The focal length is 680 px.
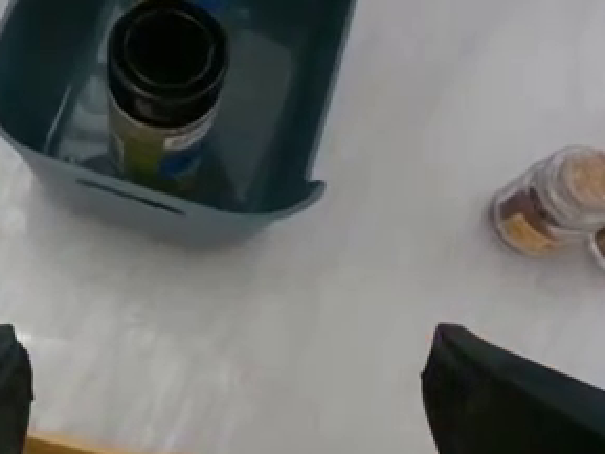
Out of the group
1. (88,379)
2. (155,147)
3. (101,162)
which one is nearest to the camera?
(155,147)

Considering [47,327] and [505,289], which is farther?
[505,289]

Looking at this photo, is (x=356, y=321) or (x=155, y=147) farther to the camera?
(x=356, y=321)

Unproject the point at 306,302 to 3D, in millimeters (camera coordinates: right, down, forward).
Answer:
(1, 37, 336)

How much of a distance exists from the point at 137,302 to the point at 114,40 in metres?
0.128

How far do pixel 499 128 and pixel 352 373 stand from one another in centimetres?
16.4

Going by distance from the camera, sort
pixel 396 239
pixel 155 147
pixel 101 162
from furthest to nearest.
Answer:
pixel 396 239 > pixel 101 162 > pixel 155 147

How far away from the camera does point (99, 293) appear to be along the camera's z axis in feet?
1.012

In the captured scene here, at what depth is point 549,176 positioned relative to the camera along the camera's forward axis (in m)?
0.345

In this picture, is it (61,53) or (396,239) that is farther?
(396,239)

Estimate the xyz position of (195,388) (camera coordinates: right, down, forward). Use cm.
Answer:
(-4.9, 7.4, 30.6)

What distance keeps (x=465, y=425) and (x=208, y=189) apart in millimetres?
251

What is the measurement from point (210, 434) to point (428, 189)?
171 millimetres

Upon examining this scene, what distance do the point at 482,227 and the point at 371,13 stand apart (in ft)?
0.447

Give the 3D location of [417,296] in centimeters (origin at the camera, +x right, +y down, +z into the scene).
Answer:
(5.4, 3.4, 35.2)

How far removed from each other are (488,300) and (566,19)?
0.612 feet

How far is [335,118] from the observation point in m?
0.376

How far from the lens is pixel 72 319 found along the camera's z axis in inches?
11.85

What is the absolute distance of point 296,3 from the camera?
0.387 meters

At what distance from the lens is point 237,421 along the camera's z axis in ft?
1.005

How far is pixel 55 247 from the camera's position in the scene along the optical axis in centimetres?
31.0

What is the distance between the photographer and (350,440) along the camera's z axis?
12.50 inches

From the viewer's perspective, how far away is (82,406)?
28.9 cm
